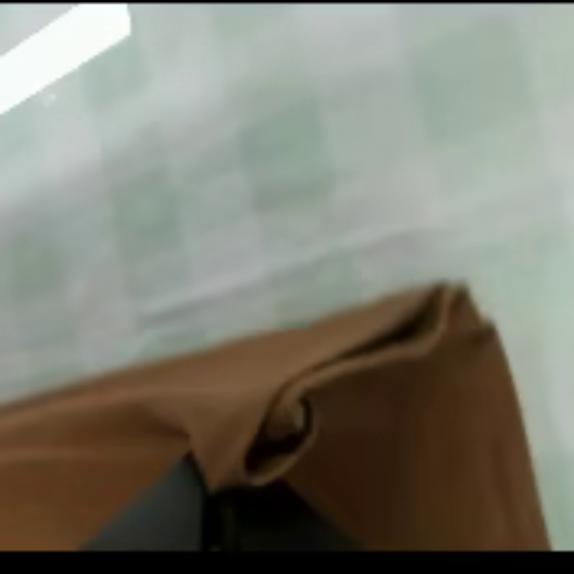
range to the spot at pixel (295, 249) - 12.8 in
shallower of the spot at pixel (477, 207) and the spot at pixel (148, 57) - The spot at pixel (477, 207)
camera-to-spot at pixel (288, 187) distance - 12.8 in
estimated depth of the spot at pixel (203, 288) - 13.6 in
